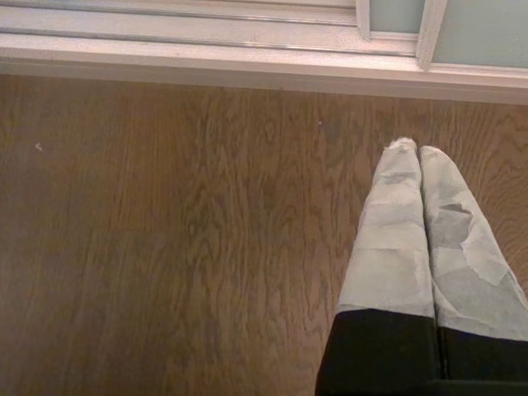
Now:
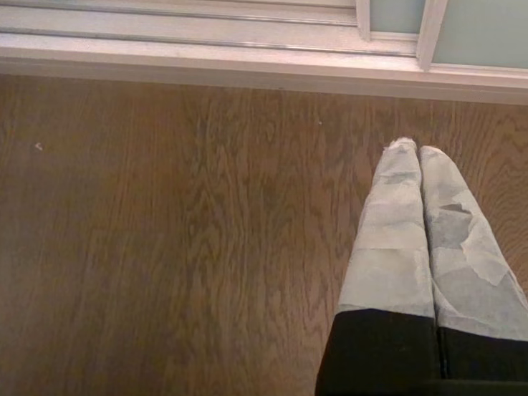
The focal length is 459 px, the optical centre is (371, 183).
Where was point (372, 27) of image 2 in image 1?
[371, 27]
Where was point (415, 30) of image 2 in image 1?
[414, 30]
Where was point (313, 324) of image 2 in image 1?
[313, 324]
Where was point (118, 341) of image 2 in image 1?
[118, 342]
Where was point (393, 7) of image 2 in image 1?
[393, 7]
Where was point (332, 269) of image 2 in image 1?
[332, 269]
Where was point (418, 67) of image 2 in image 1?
[417, 67]
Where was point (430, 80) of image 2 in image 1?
[430, 80]
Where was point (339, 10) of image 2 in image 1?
[338, 10]
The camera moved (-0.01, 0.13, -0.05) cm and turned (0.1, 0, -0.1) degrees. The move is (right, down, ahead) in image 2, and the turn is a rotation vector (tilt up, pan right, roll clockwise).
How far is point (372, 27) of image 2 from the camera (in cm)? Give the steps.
Match in image 1: (371, 27)
Lens distortion: small
With the camera's turn undone = (371, 27) rotated by (-0.1, 0, 0.1) degrees = (371, 28)
Shift in x = 371 - 372 = -1 px, too small to triangulate
Depth by eye ≈ 61.1 cm
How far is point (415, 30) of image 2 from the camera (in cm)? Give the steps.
Match in image 1: (414, 30)
Lens distortion: small
With the camera's turn undone = (414, 30) rotated by (-0.1, 0, 0.1) degrees = (414, 31)
Shift in x = 414 - 415 = -1 px, too small to triangulate
Depth by eye ≈ 60.7 cm
